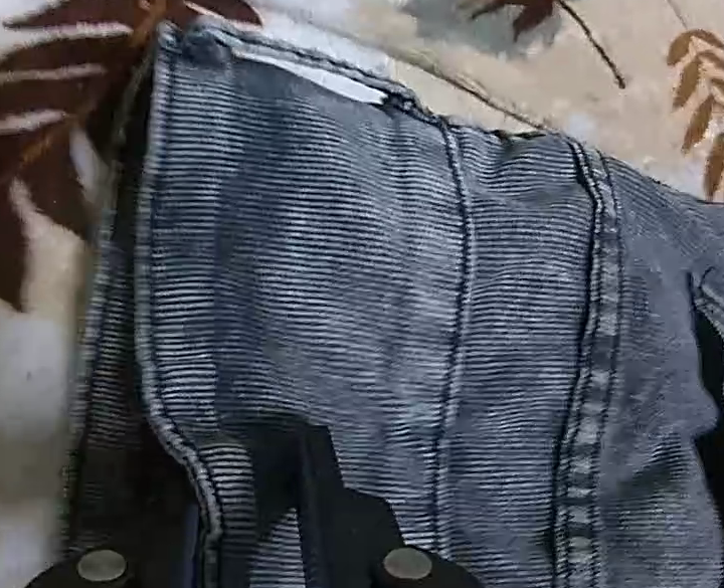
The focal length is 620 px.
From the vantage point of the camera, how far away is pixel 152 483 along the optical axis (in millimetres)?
112

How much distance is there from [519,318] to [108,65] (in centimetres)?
11.7

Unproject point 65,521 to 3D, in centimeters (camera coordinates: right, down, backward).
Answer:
(-5.8, 4.7, -10.9)

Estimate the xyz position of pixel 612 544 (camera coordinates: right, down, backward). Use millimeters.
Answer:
(70, 66, -147)

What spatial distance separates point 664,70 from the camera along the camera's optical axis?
0.820 feet

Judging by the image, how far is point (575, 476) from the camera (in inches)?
5.83

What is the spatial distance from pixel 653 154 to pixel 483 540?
0.558 feet

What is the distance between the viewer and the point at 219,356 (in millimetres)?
119

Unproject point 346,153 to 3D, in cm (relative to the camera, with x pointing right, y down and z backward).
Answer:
(-0.3, -3.1, -13.6)

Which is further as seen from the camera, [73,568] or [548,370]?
[548,370]

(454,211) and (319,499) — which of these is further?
(454,211)

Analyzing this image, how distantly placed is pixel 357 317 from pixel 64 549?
0.08 metres

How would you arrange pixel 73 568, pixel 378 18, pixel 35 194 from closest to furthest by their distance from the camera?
pixel 73 568, pixel 35 194, pixel 378 18

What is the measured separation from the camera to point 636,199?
0.18 meters

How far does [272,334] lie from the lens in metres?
0.12

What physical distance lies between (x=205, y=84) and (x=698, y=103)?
0.801 feet

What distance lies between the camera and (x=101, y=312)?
0.389 ft

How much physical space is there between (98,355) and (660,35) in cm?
28.2

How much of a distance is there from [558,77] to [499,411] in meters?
0.13

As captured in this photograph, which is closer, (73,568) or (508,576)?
(73,568)

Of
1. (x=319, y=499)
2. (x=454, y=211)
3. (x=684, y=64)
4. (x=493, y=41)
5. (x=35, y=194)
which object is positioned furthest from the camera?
(x=684, y=64)

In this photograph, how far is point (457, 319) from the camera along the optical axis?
0.14m

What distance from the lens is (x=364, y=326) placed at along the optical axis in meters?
0.13
